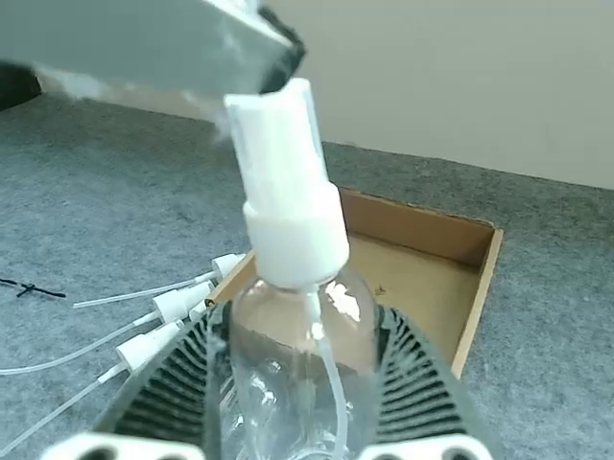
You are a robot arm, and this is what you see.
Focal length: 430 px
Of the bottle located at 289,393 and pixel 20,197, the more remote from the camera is pixel 20,197.
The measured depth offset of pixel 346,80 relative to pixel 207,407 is 38.1 centimeters.
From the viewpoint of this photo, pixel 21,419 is 25.3 centimeters away.
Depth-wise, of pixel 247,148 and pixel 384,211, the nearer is pixel 247,148.
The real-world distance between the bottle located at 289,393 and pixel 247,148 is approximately 6.4 centimeters.
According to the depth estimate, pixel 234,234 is 38.6 centimeters from the camera.
